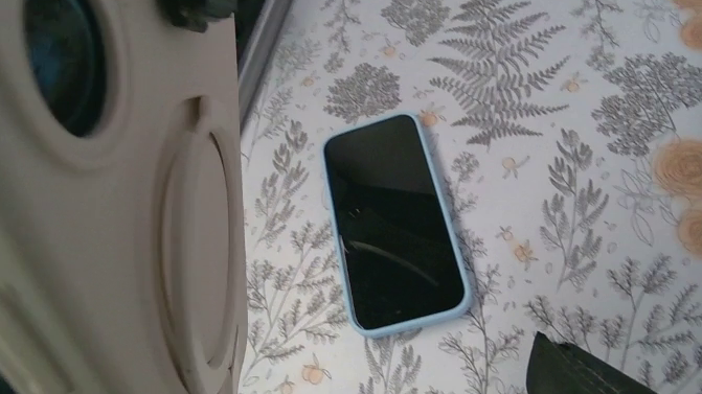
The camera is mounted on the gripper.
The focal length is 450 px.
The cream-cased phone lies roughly six centimetres from the fingertips.
